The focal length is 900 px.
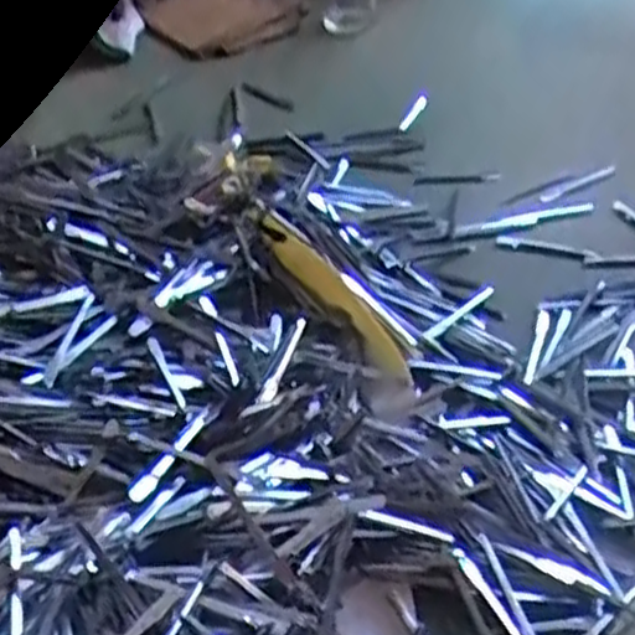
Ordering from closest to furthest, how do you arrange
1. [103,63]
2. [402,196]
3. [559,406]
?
1. [559,406]
2. [402,196]
3. [103,63]

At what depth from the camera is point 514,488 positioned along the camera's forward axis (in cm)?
45.9

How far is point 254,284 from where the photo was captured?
54.7cm

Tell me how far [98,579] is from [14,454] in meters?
0.08

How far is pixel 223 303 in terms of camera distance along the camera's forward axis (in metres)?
0.54

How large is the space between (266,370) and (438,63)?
2.049 feet

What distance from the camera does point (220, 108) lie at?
803 millimetres

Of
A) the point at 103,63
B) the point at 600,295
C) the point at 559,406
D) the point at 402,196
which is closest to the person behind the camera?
the point at 559,406

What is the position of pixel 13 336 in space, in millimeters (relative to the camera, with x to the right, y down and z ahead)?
(-163, 10, 478)

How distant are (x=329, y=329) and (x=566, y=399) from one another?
0.471ft

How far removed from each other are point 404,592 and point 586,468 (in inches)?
4.88

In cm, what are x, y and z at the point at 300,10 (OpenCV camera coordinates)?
(-1.8, -32.3, 95.0)

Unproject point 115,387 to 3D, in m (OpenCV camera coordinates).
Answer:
(-0.105, 0.036, 0.464)

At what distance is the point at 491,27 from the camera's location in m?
0.92

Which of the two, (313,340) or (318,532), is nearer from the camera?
(318,532)

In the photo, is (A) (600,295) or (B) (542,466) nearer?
(B) (542,466)

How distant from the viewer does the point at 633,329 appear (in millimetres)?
556

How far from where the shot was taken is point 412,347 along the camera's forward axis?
0.54 meters

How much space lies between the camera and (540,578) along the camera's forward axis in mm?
418

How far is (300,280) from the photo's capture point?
56.6cm

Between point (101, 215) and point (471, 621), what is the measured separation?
32.1 cm

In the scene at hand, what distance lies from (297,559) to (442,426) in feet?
0.48

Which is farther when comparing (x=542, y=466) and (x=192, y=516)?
(x=542, y=466)
